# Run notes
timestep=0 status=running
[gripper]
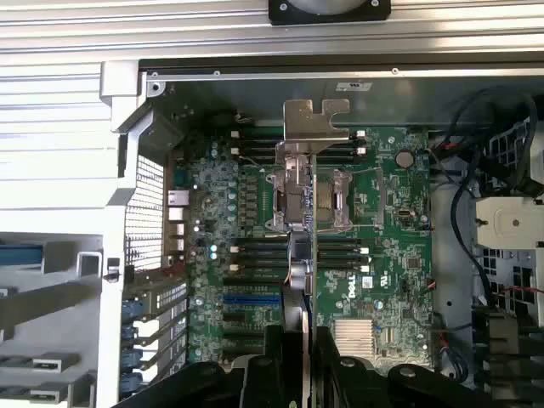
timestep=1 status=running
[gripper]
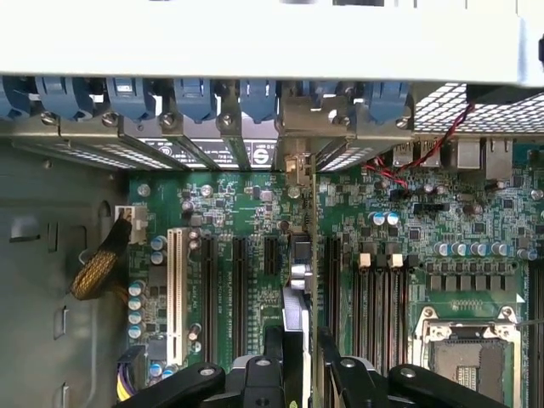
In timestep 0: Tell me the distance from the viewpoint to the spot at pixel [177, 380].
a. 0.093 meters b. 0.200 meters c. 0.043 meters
a
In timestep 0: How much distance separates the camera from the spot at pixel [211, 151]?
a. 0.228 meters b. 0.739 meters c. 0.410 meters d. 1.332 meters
c
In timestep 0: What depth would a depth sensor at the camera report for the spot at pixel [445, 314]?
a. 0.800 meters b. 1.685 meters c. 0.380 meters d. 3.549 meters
c
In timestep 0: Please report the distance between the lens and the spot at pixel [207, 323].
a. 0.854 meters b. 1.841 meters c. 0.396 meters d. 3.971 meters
c
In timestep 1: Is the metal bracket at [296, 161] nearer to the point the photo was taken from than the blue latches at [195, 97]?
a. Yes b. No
b
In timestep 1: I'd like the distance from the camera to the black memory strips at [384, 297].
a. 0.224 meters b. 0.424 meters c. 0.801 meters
a
